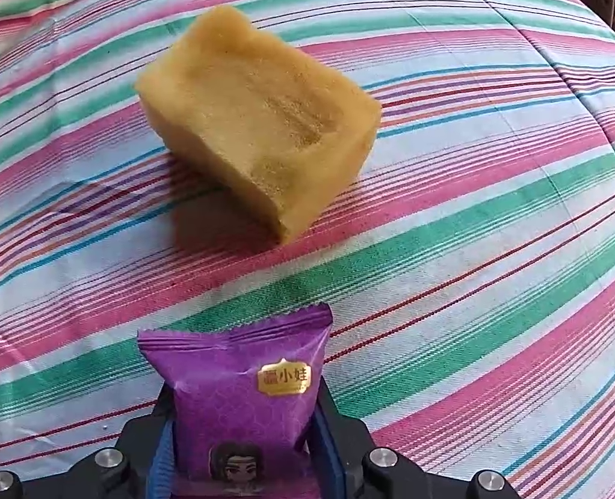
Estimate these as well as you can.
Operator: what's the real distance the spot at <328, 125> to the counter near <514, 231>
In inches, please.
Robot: About 3.8 inches.
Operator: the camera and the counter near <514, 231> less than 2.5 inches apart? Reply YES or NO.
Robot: NO
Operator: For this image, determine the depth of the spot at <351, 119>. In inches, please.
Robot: That's 4.5 inches.
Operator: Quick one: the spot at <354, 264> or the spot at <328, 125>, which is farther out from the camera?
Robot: The spot at <354, 264>, I'd say.
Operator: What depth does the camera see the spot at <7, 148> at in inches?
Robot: Estimated at 5.9 inches.
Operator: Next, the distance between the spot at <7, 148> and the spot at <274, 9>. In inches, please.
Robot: Just about 7.0 inches.
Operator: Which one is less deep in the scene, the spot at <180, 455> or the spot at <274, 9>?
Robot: Going with the spot at <180, 455>.
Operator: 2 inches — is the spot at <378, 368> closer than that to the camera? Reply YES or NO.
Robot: NO
